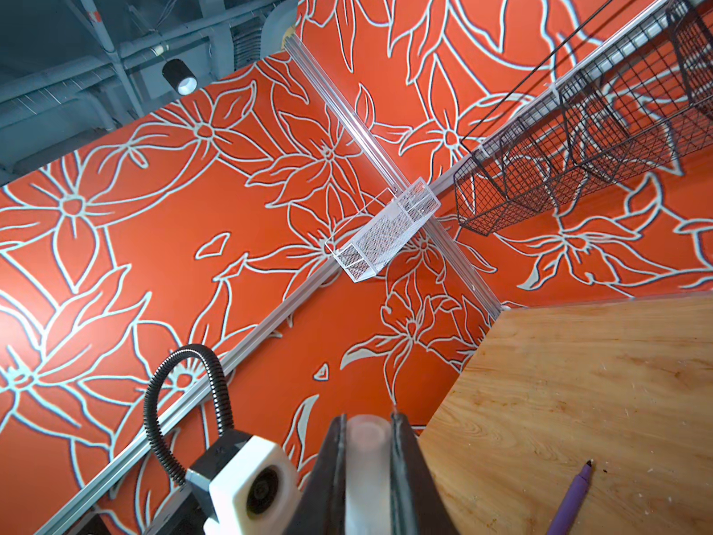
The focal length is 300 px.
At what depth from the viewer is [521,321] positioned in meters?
0.757

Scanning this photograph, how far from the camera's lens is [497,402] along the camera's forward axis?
0.610 metres

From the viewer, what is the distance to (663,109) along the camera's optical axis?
38.6 centimetres

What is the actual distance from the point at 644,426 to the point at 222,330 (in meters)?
0.732

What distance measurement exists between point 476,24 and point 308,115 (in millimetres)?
477

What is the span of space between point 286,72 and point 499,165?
0.620 meters

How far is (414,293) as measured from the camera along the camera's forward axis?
32.94 inches

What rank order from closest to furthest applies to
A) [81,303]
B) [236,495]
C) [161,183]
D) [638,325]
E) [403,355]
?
1. [236,495]
2. [638,325]
3. [81,303]
4. [161,183]
5. [403,355]

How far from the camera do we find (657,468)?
35.0 centimetres

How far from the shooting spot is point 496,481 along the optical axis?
487mm

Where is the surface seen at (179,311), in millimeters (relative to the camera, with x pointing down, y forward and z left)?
(85, 644, 366)

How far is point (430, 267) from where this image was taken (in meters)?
0.868

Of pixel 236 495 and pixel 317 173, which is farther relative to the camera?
pixel 317 173

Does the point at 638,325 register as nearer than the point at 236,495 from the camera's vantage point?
No

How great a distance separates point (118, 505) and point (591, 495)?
0.757 m

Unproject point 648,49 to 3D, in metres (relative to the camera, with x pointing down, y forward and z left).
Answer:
(-0.261, 0.357, -0.374)

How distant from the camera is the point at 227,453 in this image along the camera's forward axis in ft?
0.540

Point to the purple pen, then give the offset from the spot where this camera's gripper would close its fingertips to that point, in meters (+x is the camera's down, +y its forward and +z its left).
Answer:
(572,495), offset (0.229, 0.287, -0.278)
